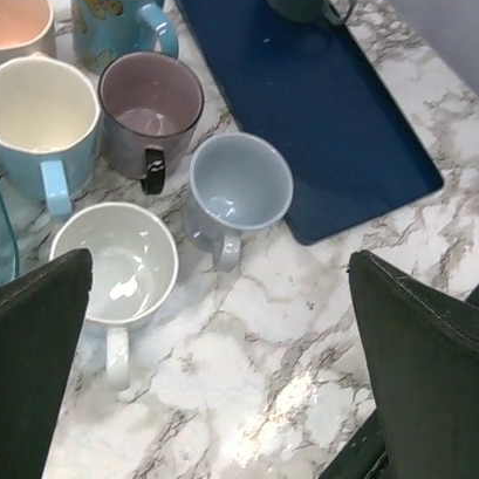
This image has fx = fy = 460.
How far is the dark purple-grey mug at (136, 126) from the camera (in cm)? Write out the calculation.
Physical size ~ 11.4 cm
Opposite edges: (115, 169), (171, 57)
Size in the image = sqrt((171 - 115)**2 + (169 - 57)**2) = 125 px
Distance from the camera = focal length * physical size / size in the image = 460 * 11.4 / 125 = 42.0 cm
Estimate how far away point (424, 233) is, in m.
0.52
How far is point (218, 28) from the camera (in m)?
0.55
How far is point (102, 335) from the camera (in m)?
0.38
